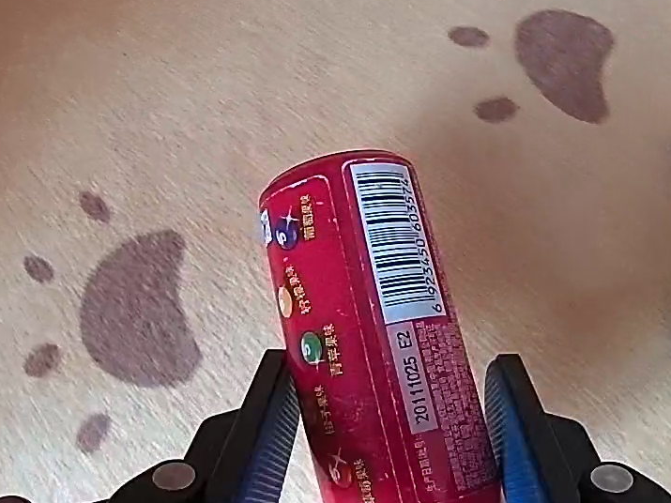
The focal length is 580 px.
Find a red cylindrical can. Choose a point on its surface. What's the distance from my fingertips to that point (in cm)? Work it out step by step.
Where the fingertips would meet: pixel (388, 368), depth ≈ 13.1 cm
Red cylindrical can: pixel (405, 467), depth ≈ 9.5 cm
Ahead = object depth - fingertip depth = 9.5 - 13.1 = -3.6 cm
Right of the fingertips ≈ 0.3 cm
Down from the fingertips ≈ 0.9 cm
Straight-line distance = √(ahead² + right² + down²) = √((-3.6)² + 0.3² + 0.9²) = 3.7 cm
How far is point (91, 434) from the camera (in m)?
0.138
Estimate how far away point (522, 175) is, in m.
0.172
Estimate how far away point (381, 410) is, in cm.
9.8
